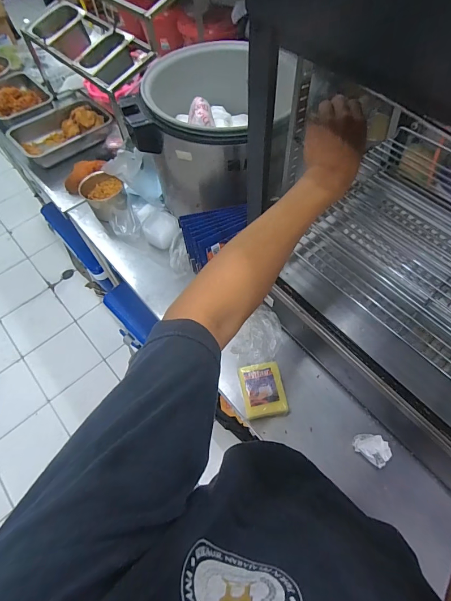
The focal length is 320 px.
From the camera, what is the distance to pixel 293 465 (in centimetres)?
46.7

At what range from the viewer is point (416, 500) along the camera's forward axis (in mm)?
552

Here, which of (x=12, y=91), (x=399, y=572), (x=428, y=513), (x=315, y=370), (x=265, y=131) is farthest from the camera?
(x=12, y=91)

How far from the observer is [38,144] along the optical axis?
1137 millimetres

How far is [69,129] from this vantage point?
3.690 feet

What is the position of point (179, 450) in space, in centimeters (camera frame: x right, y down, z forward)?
(-2.8, 9.3, 20.3)

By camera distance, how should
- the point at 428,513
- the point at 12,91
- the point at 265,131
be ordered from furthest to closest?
the point at 12,91 > the point at 428,513 > the point at 265,131

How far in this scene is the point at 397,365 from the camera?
0.571m

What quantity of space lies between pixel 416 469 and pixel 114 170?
36.64 inches

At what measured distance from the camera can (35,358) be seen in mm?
1669

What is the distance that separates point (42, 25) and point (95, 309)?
119.5cm

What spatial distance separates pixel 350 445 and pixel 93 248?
1.046 metres

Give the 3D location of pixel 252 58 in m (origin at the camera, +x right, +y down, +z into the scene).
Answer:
(0.030, -0.270, 0.356)

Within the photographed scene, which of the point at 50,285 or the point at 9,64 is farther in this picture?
the point at 50,285

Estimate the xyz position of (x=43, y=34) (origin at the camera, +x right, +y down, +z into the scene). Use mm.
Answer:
(-617, -905, 1107)

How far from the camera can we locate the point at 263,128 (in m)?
0.404

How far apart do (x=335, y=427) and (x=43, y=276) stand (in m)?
1.827

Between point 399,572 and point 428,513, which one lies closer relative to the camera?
point 399,572

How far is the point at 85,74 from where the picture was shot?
903mm

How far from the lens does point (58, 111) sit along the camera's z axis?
113.1 cm

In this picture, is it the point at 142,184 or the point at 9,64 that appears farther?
the point at 9,64

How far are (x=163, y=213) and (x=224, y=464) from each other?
68.1 centimetres

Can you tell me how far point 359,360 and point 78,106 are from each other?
119.4cm
